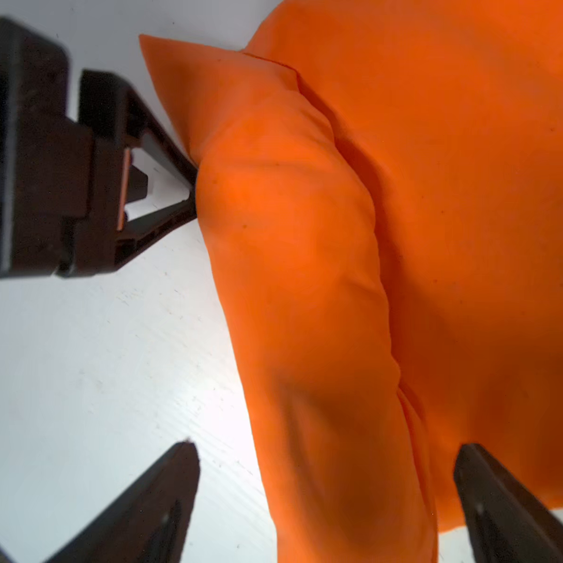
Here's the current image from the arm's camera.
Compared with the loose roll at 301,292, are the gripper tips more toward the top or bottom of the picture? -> Bottom.
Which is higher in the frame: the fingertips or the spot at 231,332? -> The spot at 231,332.
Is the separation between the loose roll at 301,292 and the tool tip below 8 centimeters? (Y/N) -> Y.
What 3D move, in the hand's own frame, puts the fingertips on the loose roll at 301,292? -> Left 1.0 centimeters, up 2.4 centimeters and forward 5.2 centimeters.
